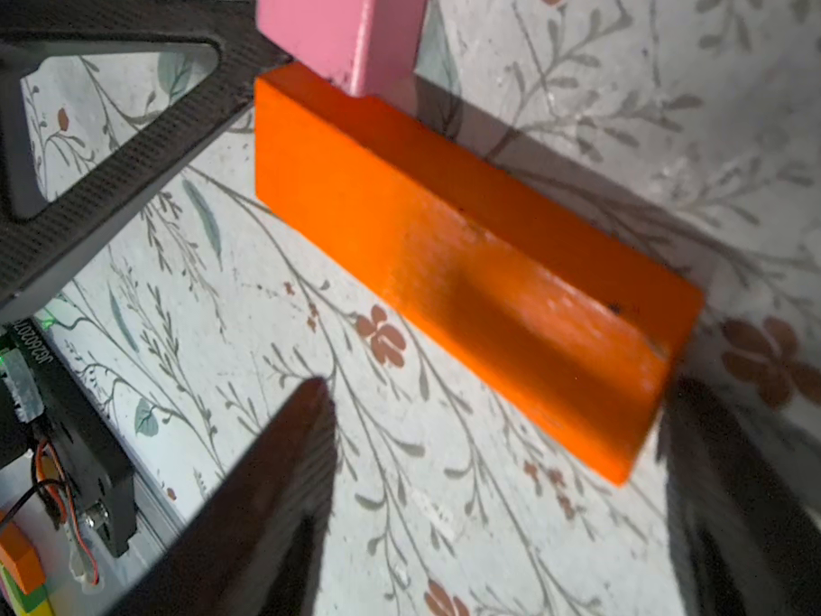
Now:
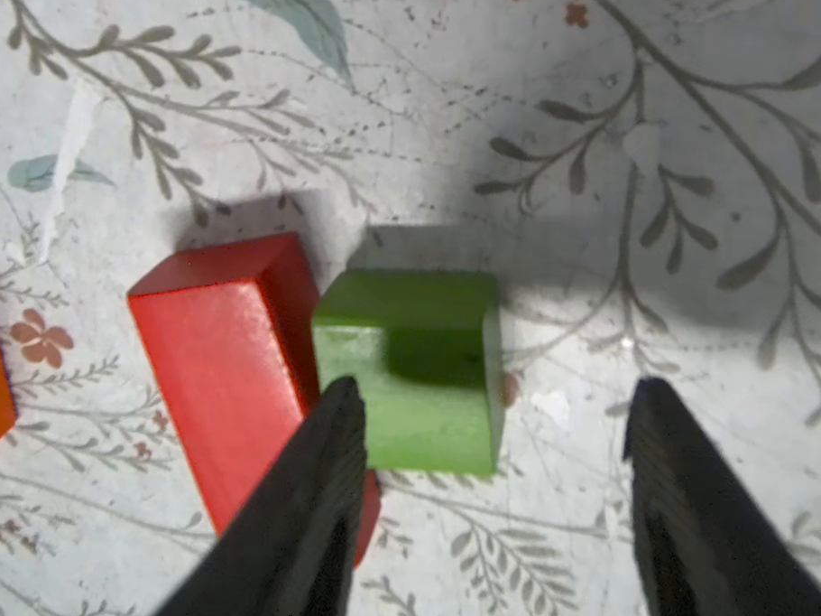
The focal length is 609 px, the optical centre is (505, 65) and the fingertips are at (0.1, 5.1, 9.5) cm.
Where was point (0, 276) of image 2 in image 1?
[765, 257]
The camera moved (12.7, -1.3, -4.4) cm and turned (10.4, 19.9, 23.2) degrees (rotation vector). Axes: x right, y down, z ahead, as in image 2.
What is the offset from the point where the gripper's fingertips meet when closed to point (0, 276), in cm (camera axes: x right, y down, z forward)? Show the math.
Match in image 1: (765, 257)
Lens distortion: small
Without the rotation = (765, 257) rotated by (-10.4, -19.9, -23.2) degrees = (624, 283)
Parallax in x = 624 − 0 = 624 px
Pixels from centre = 624 − 505 = 119 px
Depth = (focal length × move right − pixels from centre × move ahead) ÷ parallax = (609 × 12.7 − 119 × (-4.4)) ÷ 624 = (7734.3 − (-523.6)) ÷ 624 = 8257.9 ÷ 624 = 13.2 cm
Right of the camera ≈ -11.0 cm
Down from the camera ≈ 4.3 cm
From the fingertips = (right, down, depth) − fingertips = (-11.0, 4.3, 13.2) − (0.1, 5.1, 9.5) = (-11.1, -0.8, 3.7) cm
Between the fingers? no
